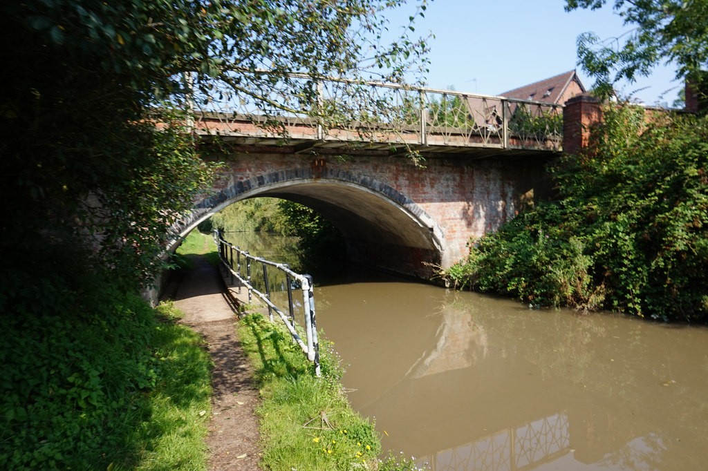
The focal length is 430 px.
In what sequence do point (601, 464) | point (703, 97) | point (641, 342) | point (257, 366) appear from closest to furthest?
point (601, 464)
point (257, 366)
point (641, 342)
point (703, 97)

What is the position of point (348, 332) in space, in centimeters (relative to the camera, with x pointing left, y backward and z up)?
(10, -749, -168)

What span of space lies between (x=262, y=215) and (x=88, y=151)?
31868 millimetres

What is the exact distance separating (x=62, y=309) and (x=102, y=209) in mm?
1494

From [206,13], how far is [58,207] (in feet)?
7.85

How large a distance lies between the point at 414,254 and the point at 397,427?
323 inches

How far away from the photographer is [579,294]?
794cm

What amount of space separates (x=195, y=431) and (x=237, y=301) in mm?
4194

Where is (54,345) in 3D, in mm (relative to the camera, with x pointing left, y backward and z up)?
(2236, -3242, -825)

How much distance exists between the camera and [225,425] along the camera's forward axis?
10.6 feet

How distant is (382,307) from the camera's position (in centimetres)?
937

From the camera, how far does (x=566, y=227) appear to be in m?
9.00

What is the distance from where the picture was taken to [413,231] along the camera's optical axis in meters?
11.1

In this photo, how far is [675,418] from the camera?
4.18m

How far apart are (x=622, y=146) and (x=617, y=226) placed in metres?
2.29

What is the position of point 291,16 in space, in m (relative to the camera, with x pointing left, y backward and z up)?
(0.54, -3.76, 1.90)

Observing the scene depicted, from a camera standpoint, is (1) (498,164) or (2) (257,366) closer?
(2) (257,366)

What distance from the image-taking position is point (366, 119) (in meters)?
4.78

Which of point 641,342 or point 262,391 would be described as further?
point 641,342

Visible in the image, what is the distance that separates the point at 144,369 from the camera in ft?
12.5

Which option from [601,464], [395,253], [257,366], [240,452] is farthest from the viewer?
[395,253]

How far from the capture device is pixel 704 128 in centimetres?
775
